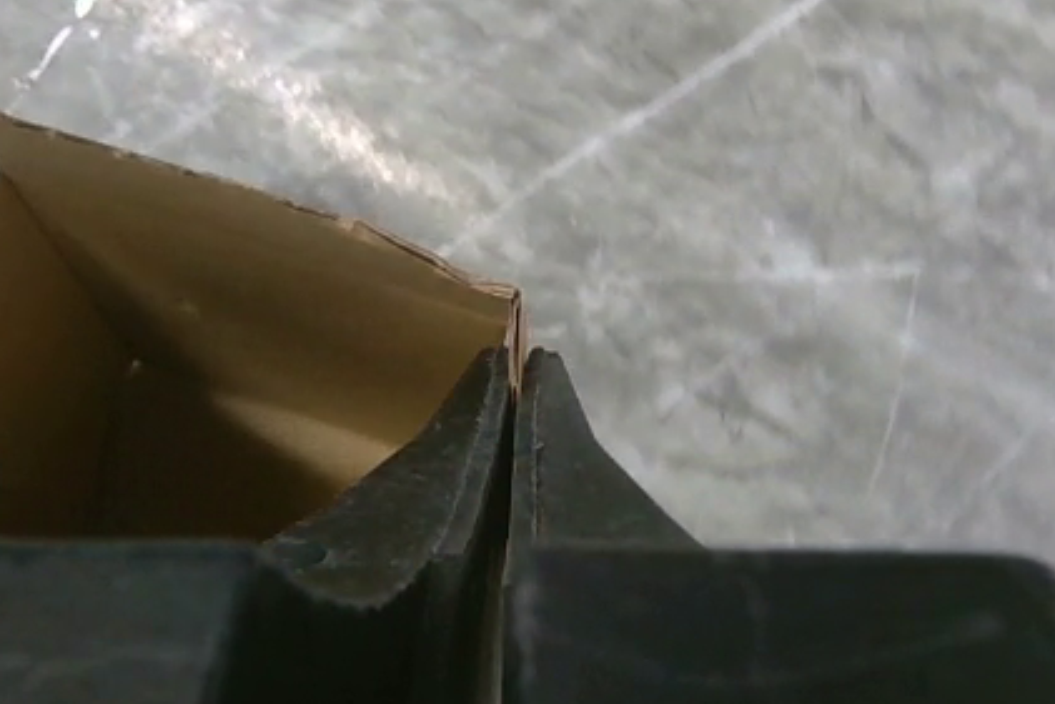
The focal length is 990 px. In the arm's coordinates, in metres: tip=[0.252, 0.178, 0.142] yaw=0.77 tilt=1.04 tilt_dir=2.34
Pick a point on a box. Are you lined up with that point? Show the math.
Box: at (164, 352)
Where the gripper would land if lowered vertically: (545, 397)
Gap right in the image ≈ -0.099 m
Gap up in the image ≈ 0.011 m
Image right, in the arm's axes = (cos(yaw), sin(yaw)) = (cos(0.77), sin(0.77)) = (0.718, 0.696)
Image up, in the arm's axes = (-sin(yaw), cos(yaw)) = (-0.696, 0.718)
Move = gap right · image right + gap up · image up = -0.099 · (0.718, 0.696) + 0.011 · (-0.696, 0.718) = (-0.079, -0.061) m
Target = tip + move = (0.252, 0.178) + (-0.079, -0.061) = (0.173, 0.117) m
Length of the move = √((-0.079)² + (-0.061)²) = 0.100 m
Lined up (within 0.02 m)? 0.100 ≥ 0.02, so no
